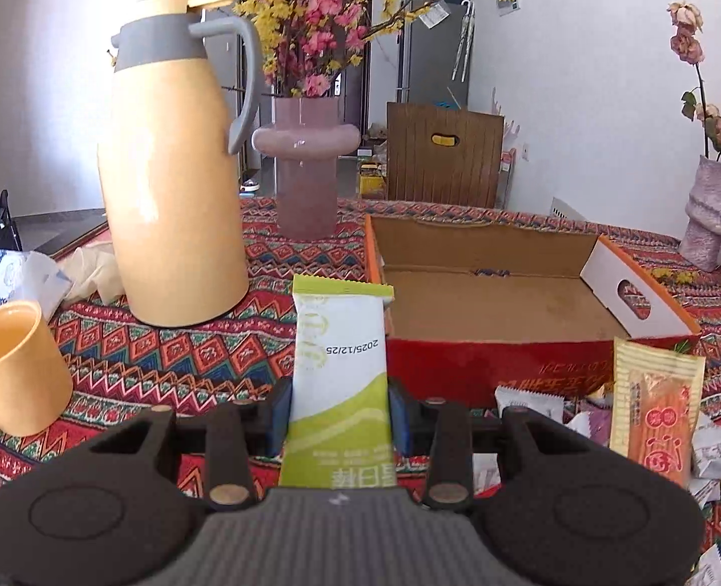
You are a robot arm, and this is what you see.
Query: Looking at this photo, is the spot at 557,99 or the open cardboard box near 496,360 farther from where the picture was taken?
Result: The spot at 557,99
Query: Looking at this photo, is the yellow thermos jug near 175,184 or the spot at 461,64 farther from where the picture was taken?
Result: The spot at 461,64
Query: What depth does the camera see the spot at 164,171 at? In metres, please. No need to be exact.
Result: 0.26 metres
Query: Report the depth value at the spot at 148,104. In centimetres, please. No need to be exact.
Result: 24 centimetres
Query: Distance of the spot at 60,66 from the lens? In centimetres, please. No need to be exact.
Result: 183 centimetres
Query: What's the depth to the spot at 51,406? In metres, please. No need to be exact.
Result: 0.21 metres
